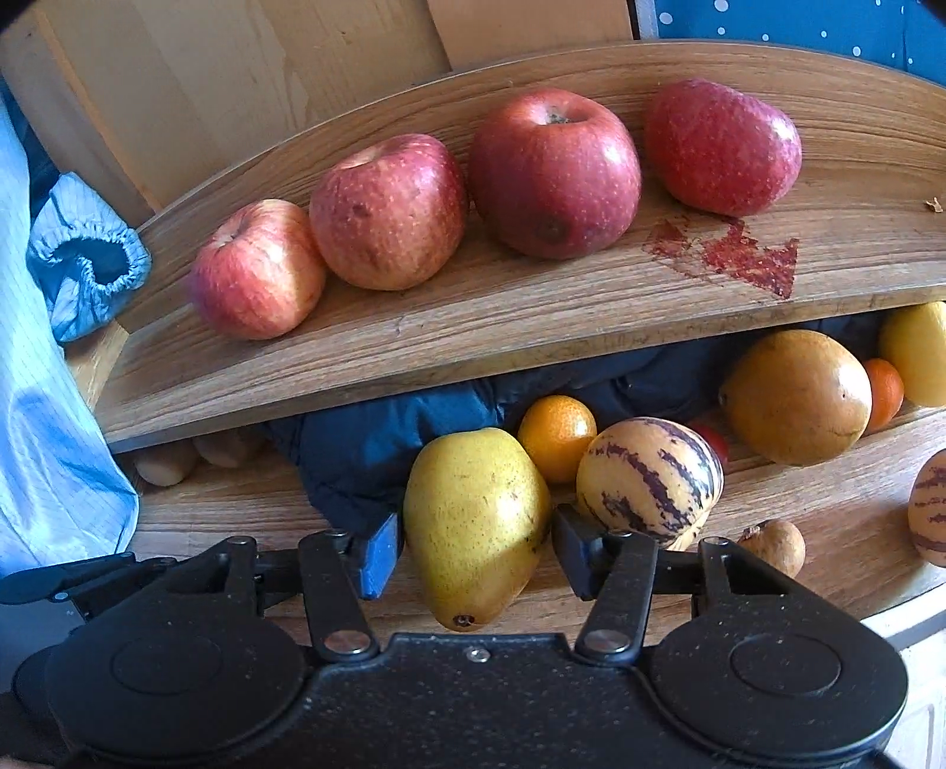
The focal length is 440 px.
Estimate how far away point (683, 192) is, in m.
0.153
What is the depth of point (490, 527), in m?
0.124
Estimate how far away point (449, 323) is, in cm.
16.3
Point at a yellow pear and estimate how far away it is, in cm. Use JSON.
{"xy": [478, 503], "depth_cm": 12.7}
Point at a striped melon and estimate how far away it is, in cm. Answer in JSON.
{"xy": [648, 476], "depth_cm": 12.6}
